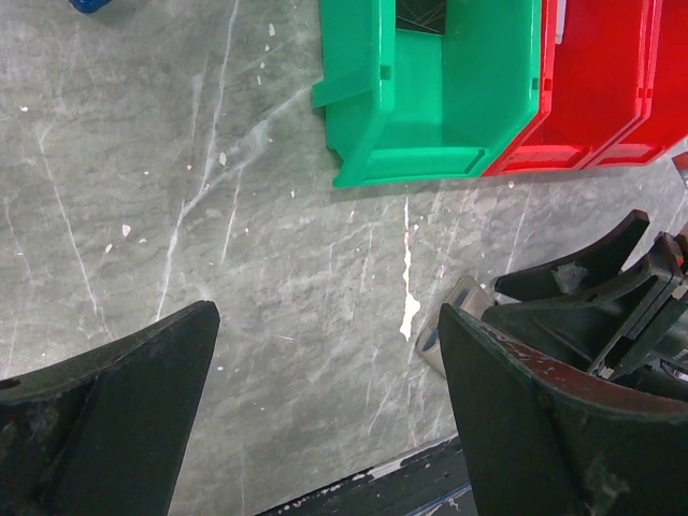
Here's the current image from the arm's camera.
From the lens, point [618, 261] is about 12.5 inches away.
From point [189, 295] to point [542, 53] it is 10.3 inches.
The distance from point [264, 52] to point [190, 295] is 6.0 inches.
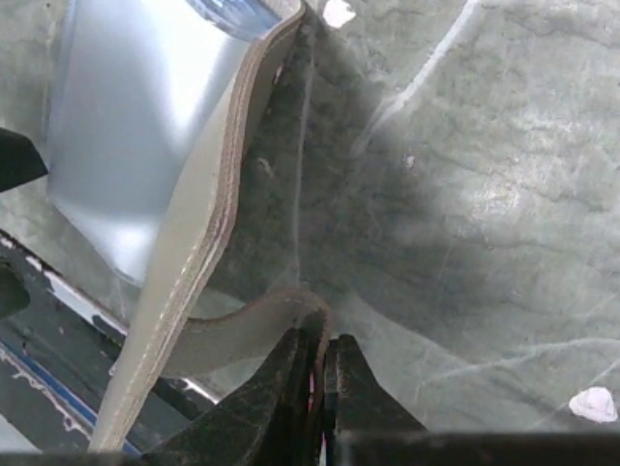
From the lens, point [329, 186] is about 6.4 inches away.
From point [321, 102] to point [42, 304] it is 7.4 inches.
The distance from point [329, 186] to point [3, 306] is 3.3 inches.
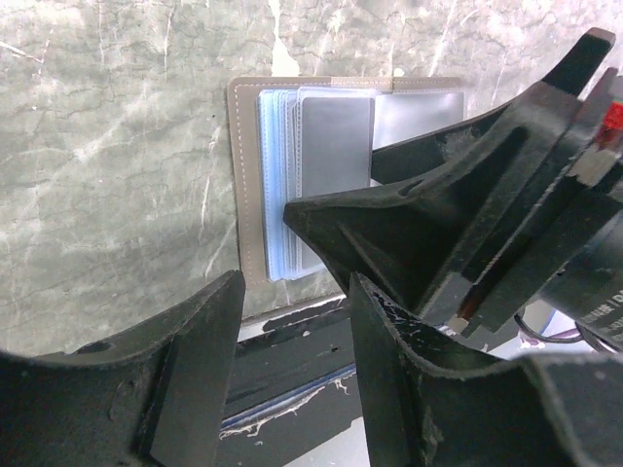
From the lens, point [142, 361] is about 2.7 inches away.
From point [217, 26] to point [142, 361] it is 5.7 inches.
The distance from point [494, 136] to point [157, 353] is 3.6 inches.
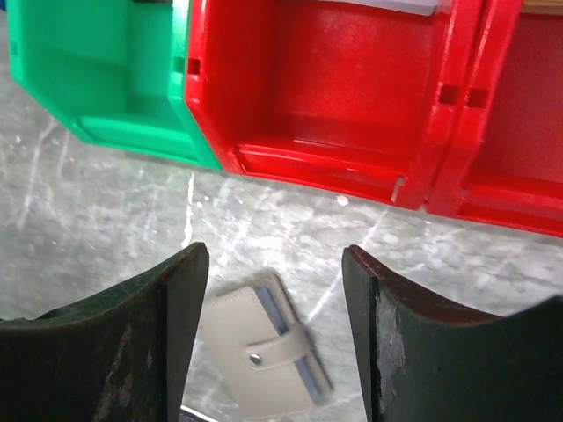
From the lens, point [322, 235] is about 9.5 inches away.
From point [244, 378] to point [485, 288] it is 7.5 inches.
The distance from point [549, 150] to point [211, 59] is 7.3 inches.
